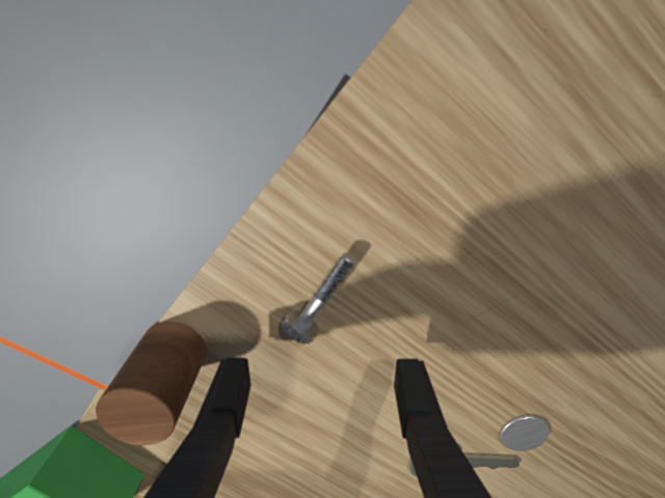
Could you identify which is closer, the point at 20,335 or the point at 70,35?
the point at 70,35

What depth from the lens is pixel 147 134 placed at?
14.0 cm

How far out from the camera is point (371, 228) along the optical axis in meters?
0.151

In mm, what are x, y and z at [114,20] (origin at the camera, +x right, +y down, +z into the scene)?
(-66, -69, 125)

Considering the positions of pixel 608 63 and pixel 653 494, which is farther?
pixel 653 494

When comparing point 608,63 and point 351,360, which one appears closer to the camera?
point 608,63

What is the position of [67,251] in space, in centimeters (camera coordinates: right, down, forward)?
(-10.2, 0.1, 15.9)

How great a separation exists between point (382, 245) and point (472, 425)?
0.103 m

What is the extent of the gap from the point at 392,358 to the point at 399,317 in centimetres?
2.1

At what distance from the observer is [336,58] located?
129 millimetres

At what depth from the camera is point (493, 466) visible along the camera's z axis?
0.201 metres

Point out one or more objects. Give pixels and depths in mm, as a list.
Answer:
- coin [524,433]: 192 mm
- bolt [304,321]: 157 mm
- cylinder [153,385]: 139 mm

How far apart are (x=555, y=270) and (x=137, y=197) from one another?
0.157 meters

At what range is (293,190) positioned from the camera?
14.5 cm

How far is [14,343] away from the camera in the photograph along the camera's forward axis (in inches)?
7.02

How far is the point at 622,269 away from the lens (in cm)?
15.7

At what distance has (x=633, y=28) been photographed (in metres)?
0.123

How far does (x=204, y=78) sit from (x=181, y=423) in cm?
15.4
